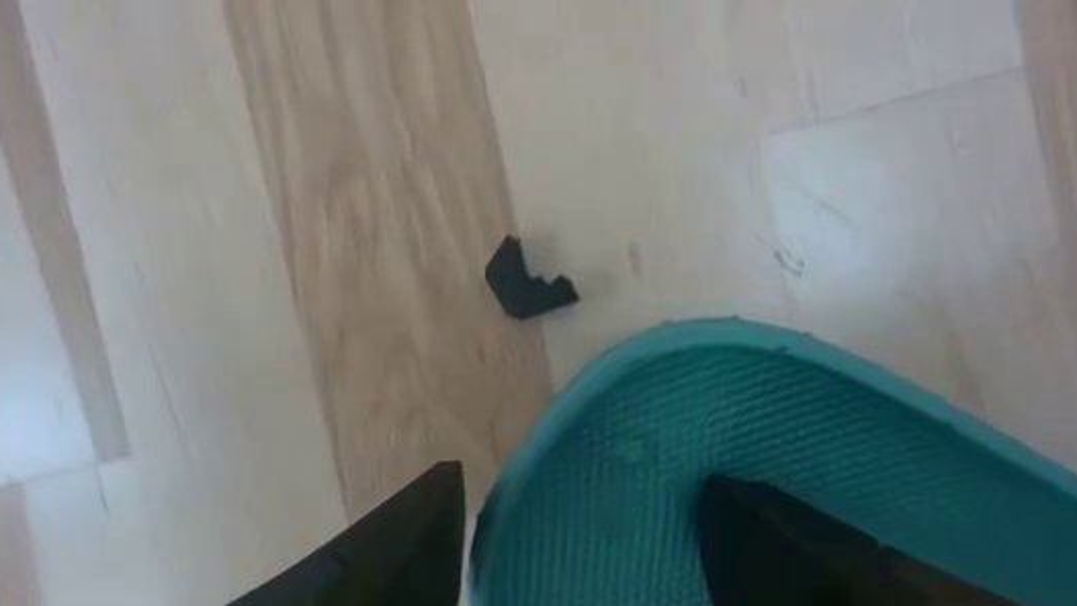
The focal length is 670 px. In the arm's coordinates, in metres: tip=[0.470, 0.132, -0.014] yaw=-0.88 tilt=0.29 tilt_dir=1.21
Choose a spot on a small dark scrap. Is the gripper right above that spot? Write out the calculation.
Small dark scrap: pixel (529, 295)
Spot straight below the gripper: (581, 483)
Offset right in the image ≈ -0.008 m
Offset up in the image ≈ 0.030 m
Image right, in the arm's axes = (cos(yaw), sin(yaw)) = (cos(-0.88), sin(-0.88)) = (0.637, -0.771)
Image up, in the arm's axes = (-sin(yaw), cos(yaw)) = (0.771, 0.637)
Move = offset right × image right + offset up × image up = -0.008 × (0.637, -0.771) + 0.030 × (0.771, 0.637) = (0.018, 0.025) m
Target = tip + move = (0.470, 0.132) + (0.018, 0.025) = (0.488, 0.157) m
Distance to move = √(0.018² + 0.025²) = 0.031 m
Lined up (within 0.02 m)? 0.031 ≥ 0.02, so no
